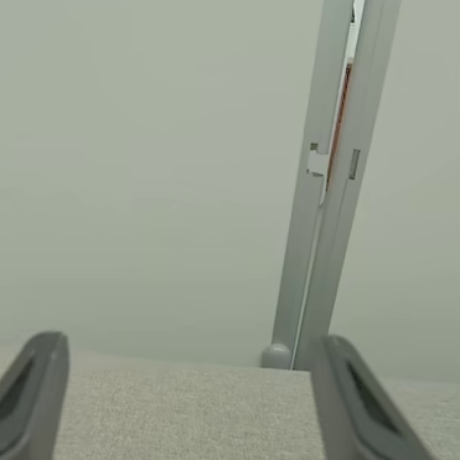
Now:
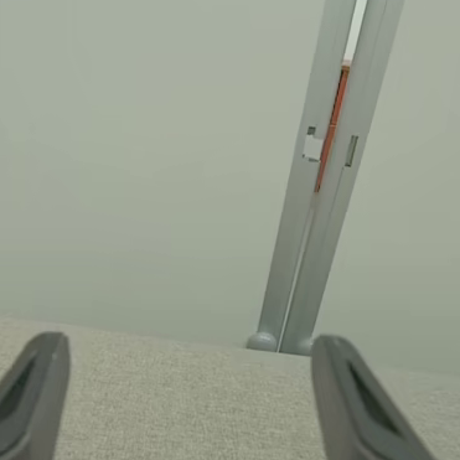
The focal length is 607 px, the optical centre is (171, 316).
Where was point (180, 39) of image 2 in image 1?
[180, 67]
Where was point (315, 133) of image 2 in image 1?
[318, 148]
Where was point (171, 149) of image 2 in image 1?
[178, 172]
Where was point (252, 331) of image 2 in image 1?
[265, 345]
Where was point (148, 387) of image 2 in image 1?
[163, 415]
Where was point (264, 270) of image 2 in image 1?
[275, 284]
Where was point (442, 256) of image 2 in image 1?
[449, 261]
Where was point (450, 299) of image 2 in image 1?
out of view
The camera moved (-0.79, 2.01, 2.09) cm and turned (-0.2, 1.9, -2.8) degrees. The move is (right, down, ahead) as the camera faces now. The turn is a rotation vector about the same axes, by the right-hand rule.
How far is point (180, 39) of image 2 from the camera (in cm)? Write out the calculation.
In image 1: (180, 67)
Lens distortion: small
With the camera's turn undone = (180, 67) rotated by (0.2, -1.9, 2.8) degrees = (172, 65)
Parallax in y = 65 − 39 = 26 px
Pixels from centre = 65 − 316 = -251 px
Depth = (focal length × move down − pixels from centre × move ahead) / parallax = (607 × 2.01 − (-251) × 2.09) / 26 = (1220.07 − (-524.59)) / 26 = 1744.66 / 26 = 67.1 cm
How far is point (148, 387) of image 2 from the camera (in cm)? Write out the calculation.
In image 1: (163, 415)
Lens distortion: small
With the camera's turn undone = (163, 415) rotated by (0.2, -1.9, 2.8) degrees = (138, 412)
Parallax in y = 412 − 387 = 25 px
Pixels from centre = 412 − 316 = 96 px
Depth = (focal length × move down − pixels from centre × move ahead) / parallax = (607 × 2.01 − 96 × 2.09) / 25 = (1220.07 − 200.64) / 25 = 1019.43 / 25 = 40.8 cm
